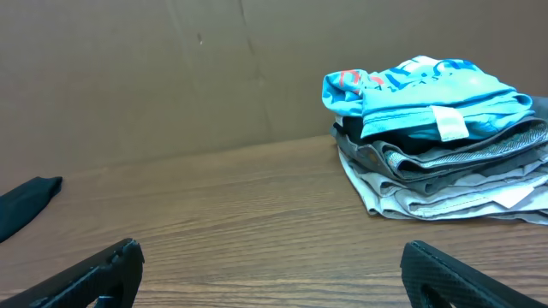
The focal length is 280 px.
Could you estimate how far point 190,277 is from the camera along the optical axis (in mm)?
334

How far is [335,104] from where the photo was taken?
0.442 m

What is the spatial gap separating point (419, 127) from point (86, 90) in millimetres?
689

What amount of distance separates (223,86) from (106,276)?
566 mm

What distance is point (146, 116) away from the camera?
0.656 metres

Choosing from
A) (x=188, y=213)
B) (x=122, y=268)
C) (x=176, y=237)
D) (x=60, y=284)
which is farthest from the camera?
(x=188, y=213)

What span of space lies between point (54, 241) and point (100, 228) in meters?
0.078

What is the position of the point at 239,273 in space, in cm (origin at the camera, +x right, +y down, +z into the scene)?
(-3.8, 14.2, 32.6)

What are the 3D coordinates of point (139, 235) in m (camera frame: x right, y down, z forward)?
(-0.205, 0.129, 0.430)

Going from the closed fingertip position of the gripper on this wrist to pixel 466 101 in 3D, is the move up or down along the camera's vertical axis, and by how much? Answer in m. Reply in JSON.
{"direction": "up", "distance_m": 0.095}

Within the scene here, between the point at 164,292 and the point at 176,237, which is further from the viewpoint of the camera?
the point at 176,237

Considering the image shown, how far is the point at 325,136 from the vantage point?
622 millimetres

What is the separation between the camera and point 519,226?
30.2 centimetres

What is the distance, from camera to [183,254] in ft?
1.226

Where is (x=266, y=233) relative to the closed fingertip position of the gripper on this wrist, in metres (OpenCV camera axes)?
(-0.006, 0.075, 0.282)

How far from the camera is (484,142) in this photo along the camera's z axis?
1.021ft

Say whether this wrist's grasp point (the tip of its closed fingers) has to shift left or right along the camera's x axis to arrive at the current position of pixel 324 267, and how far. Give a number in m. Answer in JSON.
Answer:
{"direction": "right", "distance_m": 0.059}

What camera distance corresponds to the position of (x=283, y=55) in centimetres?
56.9

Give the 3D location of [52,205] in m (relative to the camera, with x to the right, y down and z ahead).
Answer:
(-0.468, 0.114, 0.587)

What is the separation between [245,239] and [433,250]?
0.318 m

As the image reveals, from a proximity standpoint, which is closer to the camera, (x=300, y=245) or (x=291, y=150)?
(x=300, y=245)

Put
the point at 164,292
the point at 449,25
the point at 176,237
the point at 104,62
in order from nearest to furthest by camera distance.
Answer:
the point at 164,292
the point at 176,237
the point at 449,25
the point at 104,62

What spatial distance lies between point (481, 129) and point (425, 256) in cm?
29.8

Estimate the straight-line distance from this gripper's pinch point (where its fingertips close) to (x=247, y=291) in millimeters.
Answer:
237

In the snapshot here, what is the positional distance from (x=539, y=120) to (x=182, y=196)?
0.516 m

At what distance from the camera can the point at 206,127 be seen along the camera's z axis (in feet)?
2.152
